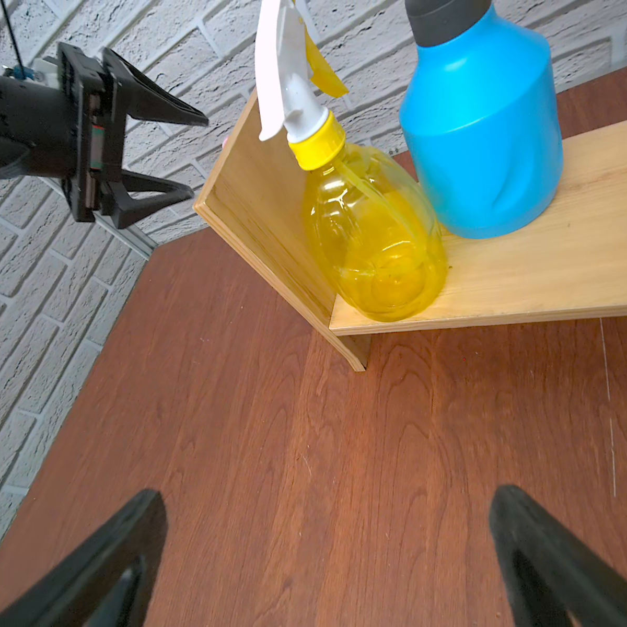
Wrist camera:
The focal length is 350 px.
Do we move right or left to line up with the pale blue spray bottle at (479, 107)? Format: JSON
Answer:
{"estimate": "right"}
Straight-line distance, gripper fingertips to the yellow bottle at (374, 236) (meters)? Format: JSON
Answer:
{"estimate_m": 0.166}
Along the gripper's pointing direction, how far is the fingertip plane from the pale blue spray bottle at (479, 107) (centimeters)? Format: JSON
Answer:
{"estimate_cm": 16.6}
